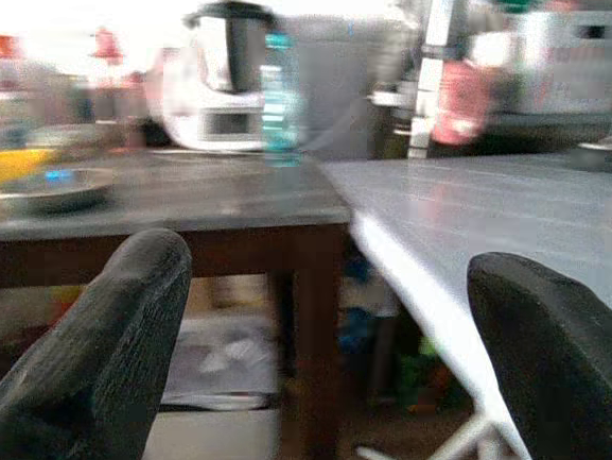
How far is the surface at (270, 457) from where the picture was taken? 101.1 centimetres
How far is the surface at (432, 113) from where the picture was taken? 81.2 centimetres
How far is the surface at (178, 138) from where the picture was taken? 89.7 centimetres
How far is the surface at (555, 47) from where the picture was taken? 84.9 centimetres
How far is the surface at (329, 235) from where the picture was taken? 57.9 centimetres
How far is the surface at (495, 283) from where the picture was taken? 9.2 centimetres
